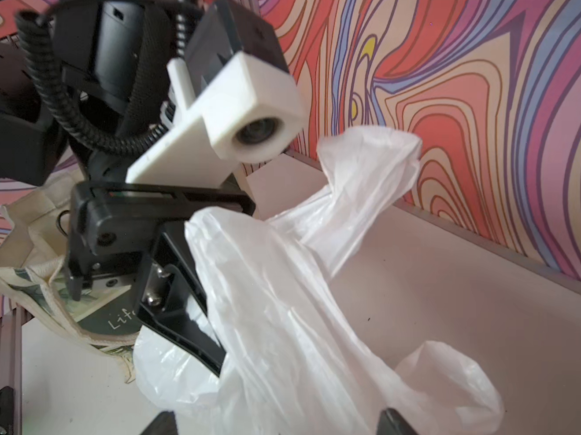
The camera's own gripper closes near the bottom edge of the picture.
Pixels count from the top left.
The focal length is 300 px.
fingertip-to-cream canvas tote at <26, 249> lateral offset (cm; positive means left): 28
